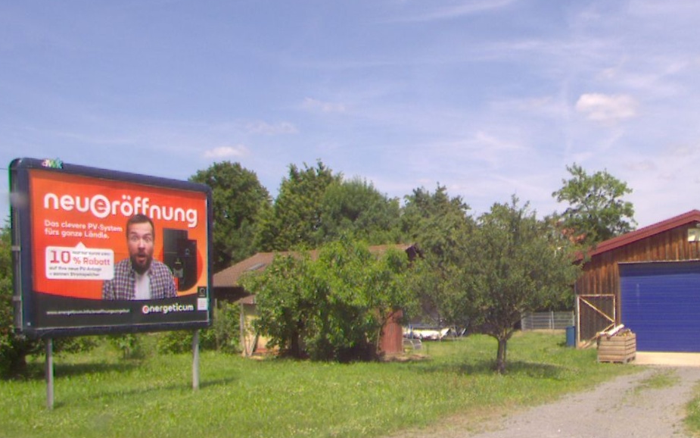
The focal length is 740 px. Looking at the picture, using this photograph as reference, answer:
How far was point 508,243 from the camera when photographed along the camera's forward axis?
1763 cm

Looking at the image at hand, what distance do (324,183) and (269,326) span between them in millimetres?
33786

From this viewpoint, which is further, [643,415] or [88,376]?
[88,376]

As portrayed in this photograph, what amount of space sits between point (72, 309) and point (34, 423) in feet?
7.67

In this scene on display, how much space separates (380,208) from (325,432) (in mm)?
44728

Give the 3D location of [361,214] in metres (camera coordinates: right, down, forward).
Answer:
(0.91, -0.29, 52.90)

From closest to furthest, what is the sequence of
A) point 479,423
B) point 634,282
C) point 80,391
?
point 479,423
point 80,391
point 634,282

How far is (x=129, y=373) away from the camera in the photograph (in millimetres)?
19339

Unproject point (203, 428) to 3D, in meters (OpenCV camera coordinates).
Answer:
(-2.12, 2.97, 11.19)

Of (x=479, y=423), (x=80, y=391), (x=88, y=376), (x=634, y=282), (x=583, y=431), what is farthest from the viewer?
(x=634, y=282)

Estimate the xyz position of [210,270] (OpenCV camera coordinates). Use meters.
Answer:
(-2.82, 1.06, 15.96)

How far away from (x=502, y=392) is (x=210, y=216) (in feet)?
23.2

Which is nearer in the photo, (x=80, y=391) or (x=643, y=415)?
(x=643, y=415)

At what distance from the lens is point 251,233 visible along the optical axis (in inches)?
2343

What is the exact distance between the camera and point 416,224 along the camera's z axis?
174 ft

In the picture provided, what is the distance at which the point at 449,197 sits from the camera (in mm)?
64449

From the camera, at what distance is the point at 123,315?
14.4m

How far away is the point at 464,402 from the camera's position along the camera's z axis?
1378 centimetres

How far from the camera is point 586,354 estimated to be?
83.2ft

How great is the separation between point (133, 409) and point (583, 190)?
50.6m

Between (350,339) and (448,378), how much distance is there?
13.0ft

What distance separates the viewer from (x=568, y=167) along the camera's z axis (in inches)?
2381
